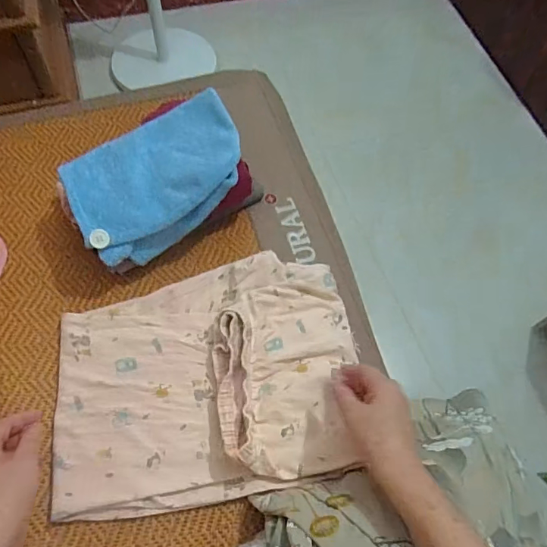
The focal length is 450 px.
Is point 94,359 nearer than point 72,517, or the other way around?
point 72,517

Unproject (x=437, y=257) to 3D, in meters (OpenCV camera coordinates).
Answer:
(0.462, -0.046, 1.266)

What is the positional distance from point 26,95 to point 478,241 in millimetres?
1290

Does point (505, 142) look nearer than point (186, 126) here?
No

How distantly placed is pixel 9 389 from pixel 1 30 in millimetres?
956

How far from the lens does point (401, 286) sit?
3.856ft

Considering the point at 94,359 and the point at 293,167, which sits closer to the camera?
the point at 94,359

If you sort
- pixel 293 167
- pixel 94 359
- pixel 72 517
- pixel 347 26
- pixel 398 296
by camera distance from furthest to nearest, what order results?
1. pixel 347 26
2. pixel 398 296
3. pixel 293 167
4. pixel 94 359
5. pixel 72 517

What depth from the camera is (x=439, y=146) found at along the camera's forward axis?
1.417 m

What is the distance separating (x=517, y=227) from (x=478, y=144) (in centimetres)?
28.5

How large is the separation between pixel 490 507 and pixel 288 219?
41.3 centimetres

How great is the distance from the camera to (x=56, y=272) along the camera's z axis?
0.587 meters

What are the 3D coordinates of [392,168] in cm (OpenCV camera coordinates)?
(38.0, -33.7, 144.2)

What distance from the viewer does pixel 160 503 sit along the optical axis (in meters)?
0.471

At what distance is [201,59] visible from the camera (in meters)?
1.552

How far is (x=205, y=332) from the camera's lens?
0.550m

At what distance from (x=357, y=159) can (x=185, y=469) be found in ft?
3.891

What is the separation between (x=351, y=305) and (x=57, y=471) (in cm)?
39.2

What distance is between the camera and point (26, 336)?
543 millimetres

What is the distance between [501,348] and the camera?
1.140 metres

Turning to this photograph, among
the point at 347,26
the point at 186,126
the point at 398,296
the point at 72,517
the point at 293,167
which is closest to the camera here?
the point at 72,517

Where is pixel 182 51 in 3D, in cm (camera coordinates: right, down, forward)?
(-30.7, -75.4, 152.5)

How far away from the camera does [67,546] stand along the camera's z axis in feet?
1.486
